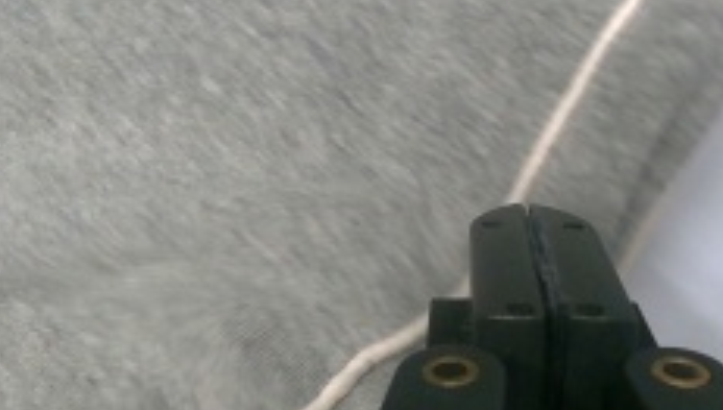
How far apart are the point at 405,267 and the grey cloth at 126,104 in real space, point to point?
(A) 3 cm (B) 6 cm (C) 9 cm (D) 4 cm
B
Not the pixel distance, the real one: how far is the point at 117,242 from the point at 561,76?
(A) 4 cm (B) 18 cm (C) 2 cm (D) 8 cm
D
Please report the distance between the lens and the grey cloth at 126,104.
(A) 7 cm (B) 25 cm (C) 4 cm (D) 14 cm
D
